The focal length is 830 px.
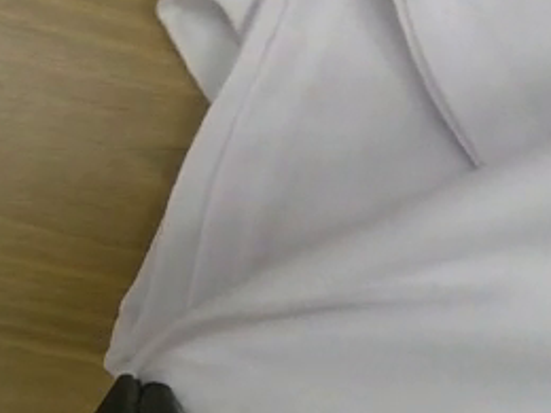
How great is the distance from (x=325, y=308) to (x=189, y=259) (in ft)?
0.12

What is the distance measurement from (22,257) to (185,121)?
5.4 cm

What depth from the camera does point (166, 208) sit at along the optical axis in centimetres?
21.2

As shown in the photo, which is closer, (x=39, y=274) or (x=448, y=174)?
(x=39, y=274)

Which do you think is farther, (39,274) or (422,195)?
(422,195)

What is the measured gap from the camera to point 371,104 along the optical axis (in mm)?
230

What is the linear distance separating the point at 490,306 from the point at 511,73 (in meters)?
0.06

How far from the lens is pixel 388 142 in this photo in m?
0.23

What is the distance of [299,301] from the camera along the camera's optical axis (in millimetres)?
215

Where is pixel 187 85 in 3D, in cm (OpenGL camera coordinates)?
(-2.3, 3.0, -21.3)

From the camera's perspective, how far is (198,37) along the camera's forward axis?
21.3 cm

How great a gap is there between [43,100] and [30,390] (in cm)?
7.4

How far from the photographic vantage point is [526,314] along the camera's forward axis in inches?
9.01

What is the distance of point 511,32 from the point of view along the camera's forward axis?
238 millimetres

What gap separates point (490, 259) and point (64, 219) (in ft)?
0.37

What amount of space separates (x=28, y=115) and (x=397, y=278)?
103mm

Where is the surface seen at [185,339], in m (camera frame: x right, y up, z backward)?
(-0.024, -0.035, -0.214)

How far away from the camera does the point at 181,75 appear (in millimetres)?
213

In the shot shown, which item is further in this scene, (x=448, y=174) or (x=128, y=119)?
(x=448, y=174)

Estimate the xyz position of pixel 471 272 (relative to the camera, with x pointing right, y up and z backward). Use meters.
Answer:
(0.051, -0.018, -0.224)

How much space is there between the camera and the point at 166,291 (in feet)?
0.70
